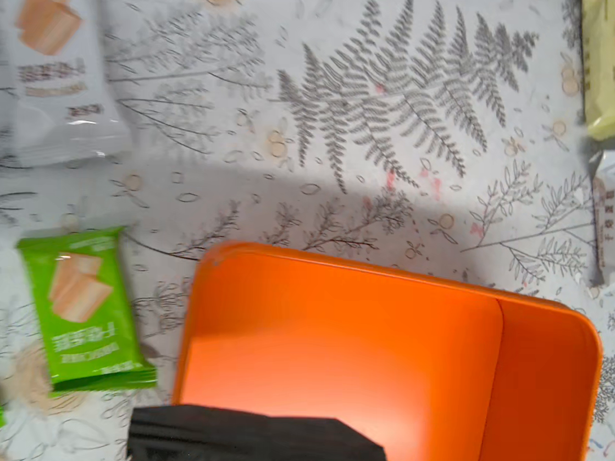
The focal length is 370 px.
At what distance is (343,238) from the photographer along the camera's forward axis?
21.4 centimetres

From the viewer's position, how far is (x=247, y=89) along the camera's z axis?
19.6 centimetres

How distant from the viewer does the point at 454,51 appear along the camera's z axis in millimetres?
230

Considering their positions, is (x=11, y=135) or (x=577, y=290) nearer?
(x=11, y=135)

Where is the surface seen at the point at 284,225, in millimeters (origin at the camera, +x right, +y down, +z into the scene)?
(-14, -2, 204)

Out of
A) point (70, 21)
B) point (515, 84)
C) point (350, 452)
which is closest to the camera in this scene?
point (350, 452)

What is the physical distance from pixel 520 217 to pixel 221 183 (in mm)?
177

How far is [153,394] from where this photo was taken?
0.19 metres

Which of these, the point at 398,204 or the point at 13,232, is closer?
the point at 13,232

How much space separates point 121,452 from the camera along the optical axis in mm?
181

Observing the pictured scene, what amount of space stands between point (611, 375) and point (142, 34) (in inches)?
13.24

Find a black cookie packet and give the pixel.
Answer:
[258, 439]

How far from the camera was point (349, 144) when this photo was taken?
21.3cm

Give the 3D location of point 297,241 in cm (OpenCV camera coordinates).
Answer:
(-0.7, 0.6, 20.6)

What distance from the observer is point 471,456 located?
0.783 feet

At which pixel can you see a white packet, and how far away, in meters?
(57, 63), 0.156 meters

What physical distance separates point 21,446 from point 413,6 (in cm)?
30.7

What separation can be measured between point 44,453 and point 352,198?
21.0 centimetres

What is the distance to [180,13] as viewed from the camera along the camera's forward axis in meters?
0.18
